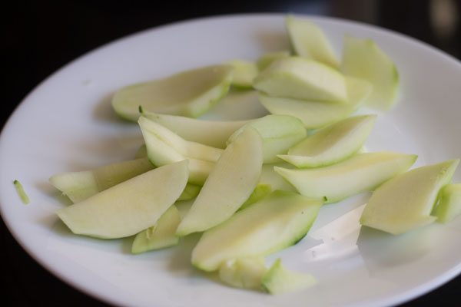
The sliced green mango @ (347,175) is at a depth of 49.3 cm.
